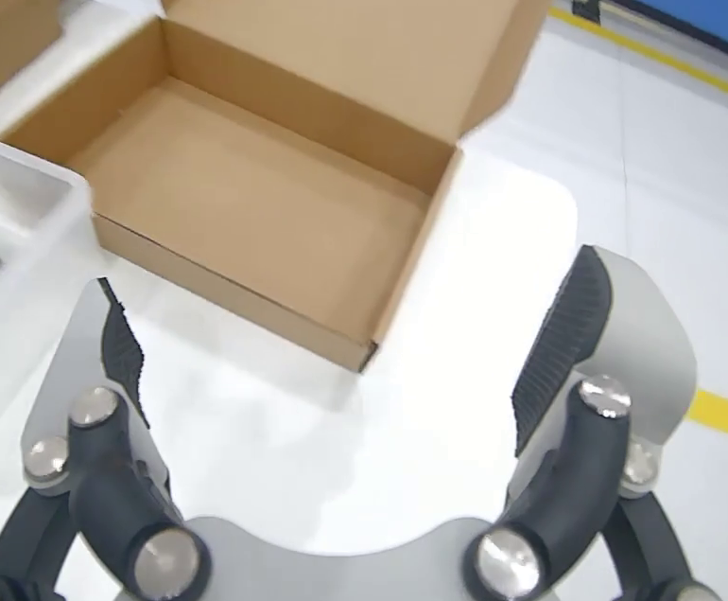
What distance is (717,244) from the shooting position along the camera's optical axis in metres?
1.263

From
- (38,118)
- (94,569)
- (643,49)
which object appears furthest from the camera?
(643,49)

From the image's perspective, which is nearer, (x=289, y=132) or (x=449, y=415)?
(x=449, y=415)

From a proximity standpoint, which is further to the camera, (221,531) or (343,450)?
(343,450)

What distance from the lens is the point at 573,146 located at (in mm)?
1327

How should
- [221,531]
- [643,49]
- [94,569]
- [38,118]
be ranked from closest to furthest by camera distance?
[221,531] → [94,569] → [38,118] → [643,49]

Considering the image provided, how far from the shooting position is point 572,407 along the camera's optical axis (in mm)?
79

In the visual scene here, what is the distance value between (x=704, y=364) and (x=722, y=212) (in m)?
0.544

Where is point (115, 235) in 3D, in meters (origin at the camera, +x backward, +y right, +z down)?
(-0.325, -0.181, -0.045)

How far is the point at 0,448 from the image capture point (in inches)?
11.76

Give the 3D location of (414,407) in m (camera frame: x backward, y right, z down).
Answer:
(-0.360, 0.038, 0.081)

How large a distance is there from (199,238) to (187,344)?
0.087 m

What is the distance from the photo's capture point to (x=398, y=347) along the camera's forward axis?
1.239 feet

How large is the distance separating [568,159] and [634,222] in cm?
25.7

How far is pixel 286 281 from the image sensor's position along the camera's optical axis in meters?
0.373

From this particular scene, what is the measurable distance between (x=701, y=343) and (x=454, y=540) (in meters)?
1.347

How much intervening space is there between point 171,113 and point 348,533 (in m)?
0.390

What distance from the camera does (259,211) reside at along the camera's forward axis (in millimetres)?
394

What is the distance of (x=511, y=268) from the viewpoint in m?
0.431

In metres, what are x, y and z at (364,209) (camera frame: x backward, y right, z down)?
(-0.418, 0.000, -0.081)

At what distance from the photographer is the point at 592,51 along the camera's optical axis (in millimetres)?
1573

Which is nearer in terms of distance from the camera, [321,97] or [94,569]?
[94,569]

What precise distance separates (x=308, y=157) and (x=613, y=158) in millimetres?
1253
